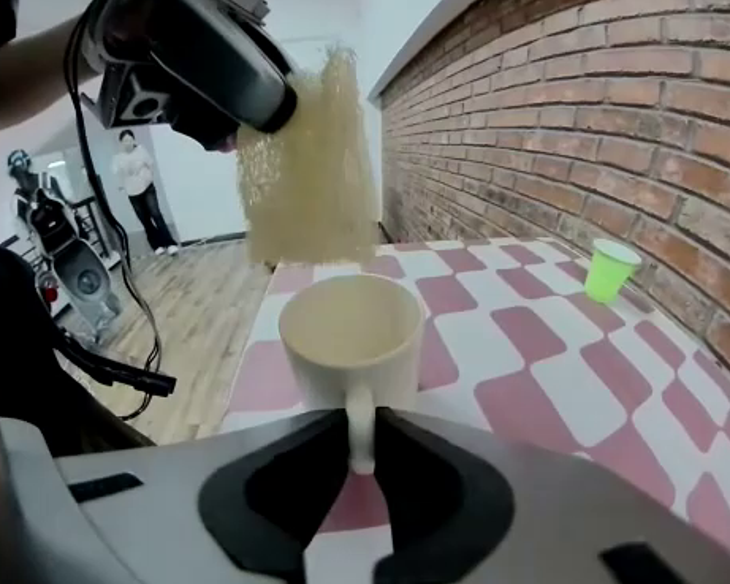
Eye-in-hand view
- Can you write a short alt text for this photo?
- A robot gripper holds a cream mug by its handle over a checkered table beside a brick wall.
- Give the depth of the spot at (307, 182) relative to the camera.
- Roughly 9.2 cm
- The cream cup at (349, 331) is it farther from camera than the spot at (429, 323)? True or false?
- False
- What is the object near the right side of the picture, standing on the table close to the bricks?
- It is a bright green cup.
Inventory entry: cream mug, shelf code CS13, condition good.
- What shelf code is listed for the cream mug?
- The shelf code listed for the cream mug is CS13.
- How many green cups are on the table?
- There is one green cup on the table.
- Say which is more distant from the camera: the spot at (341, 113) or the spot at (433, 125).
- The spot at (433, 125)
